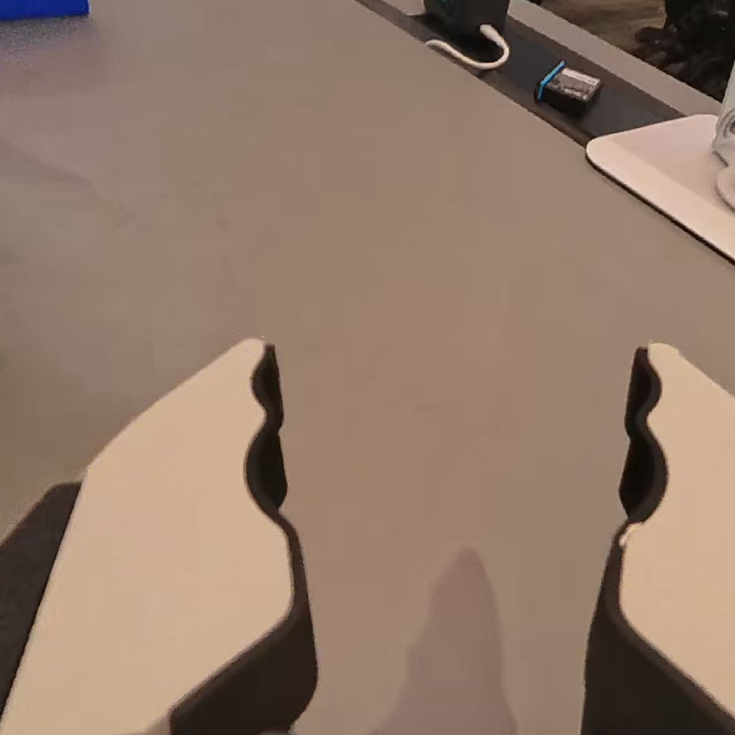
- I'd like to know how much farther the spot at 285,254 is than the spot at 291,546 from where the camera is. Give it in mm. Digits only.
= 254
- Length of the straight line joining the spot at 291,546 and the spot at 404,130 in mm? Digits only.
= 401
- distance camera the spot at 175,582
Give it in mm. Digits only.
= 78
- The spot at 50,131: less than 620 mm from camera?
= Yes.
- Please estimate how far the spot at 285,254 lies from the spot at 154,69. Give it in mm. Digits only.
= 213
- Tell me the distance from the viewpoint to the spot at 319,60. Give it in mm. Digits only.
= 505
